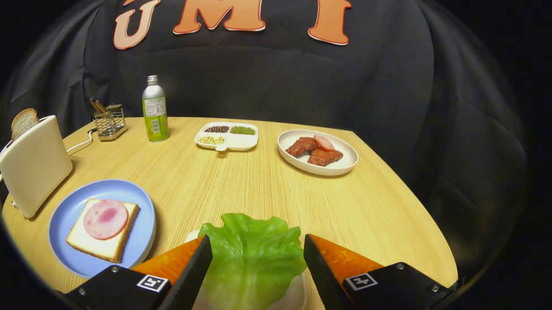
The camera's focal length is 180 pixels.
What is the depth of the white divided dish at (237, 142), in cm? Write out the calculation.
True size ~ 16.6 cm
Edge pixels: (194, 136), (257, 136)
Apparent size = 257 - 194 = 63 px
Distance from the camera = focal length * true size / apparent size = 180 * 16.6 / 63 = 47.4 cm
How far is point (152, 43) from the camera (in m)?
0.51
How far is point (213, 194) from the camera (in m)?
0.29
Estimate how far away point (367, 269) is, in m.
0.08
